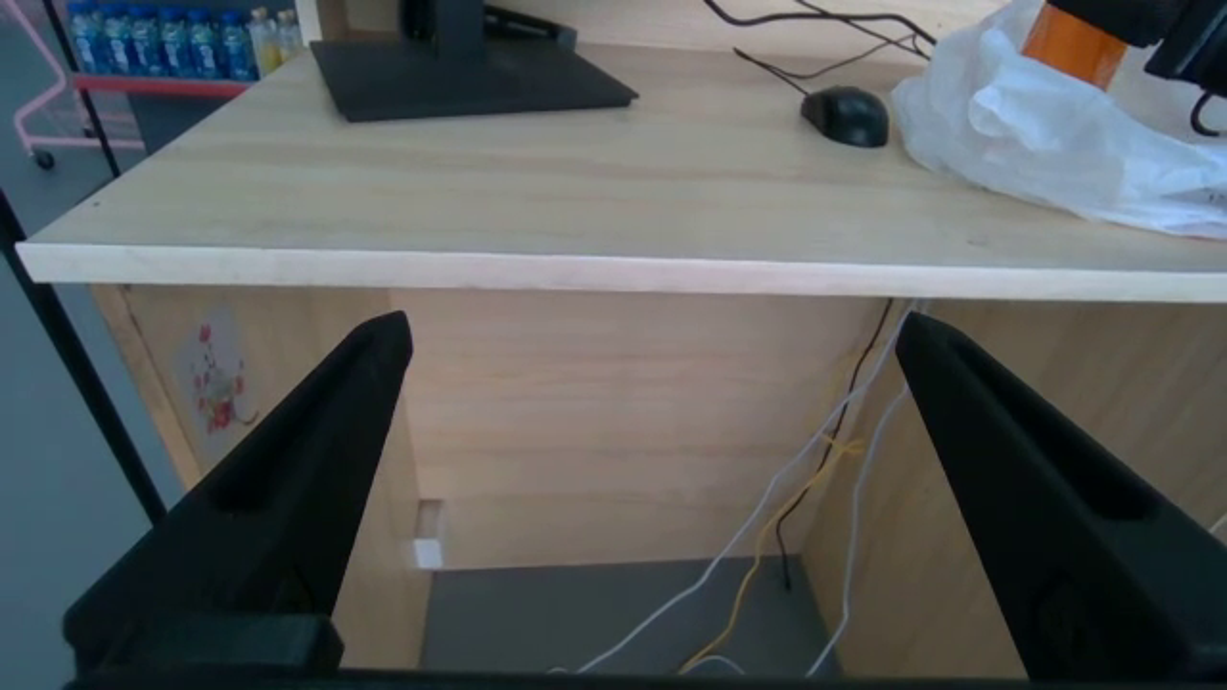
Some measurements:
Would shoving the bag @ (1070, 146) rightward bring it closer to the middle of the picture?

No.

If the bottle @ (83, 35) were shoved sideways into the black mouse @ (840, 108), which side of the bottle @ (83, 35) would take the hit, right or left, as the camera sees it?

Right.

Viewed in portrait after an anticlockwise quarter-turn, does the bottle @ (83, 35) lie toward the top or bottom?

Bottom.

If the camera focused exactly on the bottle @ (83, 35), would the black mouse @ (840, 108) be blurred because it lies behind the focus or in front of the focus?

In front of the focus.

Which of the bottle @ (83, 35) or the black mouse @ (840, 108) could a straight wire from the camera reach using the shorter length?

The black mouse.

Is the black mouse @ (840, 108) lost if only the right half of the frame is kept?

No.

